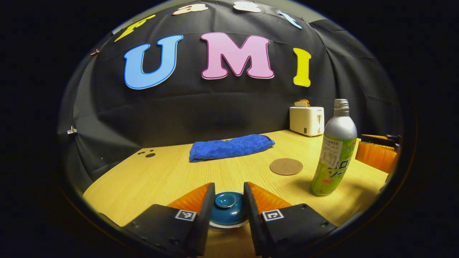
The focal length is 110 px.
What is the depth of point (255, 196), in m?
0.10
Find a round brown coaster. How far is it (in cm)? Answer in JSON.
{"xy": [286, 166], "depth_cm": 27.5}
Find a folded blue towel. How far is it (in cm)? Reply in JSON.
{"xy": [231, 147], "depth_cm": 42.7}
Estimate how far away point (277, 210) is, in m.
0.06
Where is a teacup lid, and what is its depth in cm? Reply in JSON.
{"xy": [227, 209], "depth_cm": 10.1}
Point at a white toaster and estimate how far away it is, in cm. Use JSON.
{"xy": [307, 121], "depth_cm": 48.5}
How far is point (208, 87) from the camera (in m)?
0.47
